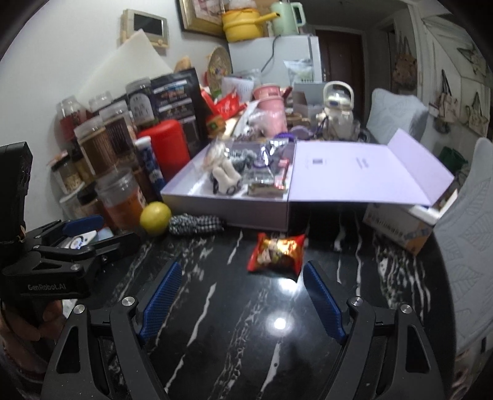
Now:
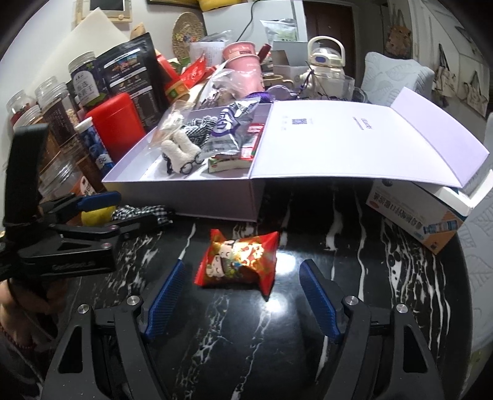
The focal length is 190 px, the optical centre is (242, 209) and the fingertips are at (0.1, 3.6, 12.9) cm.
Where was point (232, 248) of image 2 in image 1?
[276, 243]
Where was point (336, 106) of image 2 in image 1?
[344, 148]
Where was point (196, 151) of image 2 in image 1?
[238, 178]
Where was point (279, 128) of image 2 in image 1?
[303, 166]
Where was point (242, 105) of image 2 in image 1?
[275, 144]
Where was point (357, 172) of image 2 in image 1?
[357, 198]
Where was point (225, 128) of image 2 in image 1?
[264, 163]
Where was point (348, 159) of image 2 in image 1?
[350, 189]
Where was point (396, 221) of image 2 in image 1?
[384, 231]
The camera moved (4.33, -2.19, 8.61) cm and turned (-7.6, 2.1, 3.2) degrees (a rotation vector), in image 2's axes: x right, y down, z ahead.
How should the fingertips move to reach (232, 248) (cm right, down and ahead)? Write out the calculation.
Same point in image 1: (276, 243)
Lens distortion: small
Corrected for the turn = (276, 243) rotated by (7.6, -2.1, -3.2) degrees = (270, 216)
Parallax in x = 270 - 232 = 38 px
Pixels from centre = 270 - 242 = 28 px
Depth = (focal length × move right - pixels from centre × move ahead) / parallax = (190 × 4.33 - 28 × 8.61) / 38 = (822.7 - 241.08) / 38 = 581.62 / 38 = 15.3 cm
Right of the camera = (x - centre x) × depth / focal length = (232 - 242) × 15.3 / 190 = -0.8 cm
Down from the camera = (y - centre y) × depth / focal length = (248 - 209) × 15.3 / 190 = 3.1 cm
From the fingertips = (right, down, depth) - fingertips = (-0.8, 3.1, 15.3) - (0.1, 3.6, 12.9) = (-0.9, -0.5, 2.4) cm
Between the fingers? no
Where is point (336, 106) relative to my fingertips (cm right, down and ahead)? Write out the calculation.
Same point in image 1: (344, 148)
Lens distortion: too large to triangulate
Depth by eye ≈ 23.6 cm
Right of the camera ≈ 14.5 cm
Down from the camera ≈ -16.0 cm
From the fingertips = (right, down, depth) - fingertips = (14.5, -16.0, 23.6) - (0.1, 3.6, 12.9) = (14.4, -19.6, 10.7) cm
Between the fingers? no
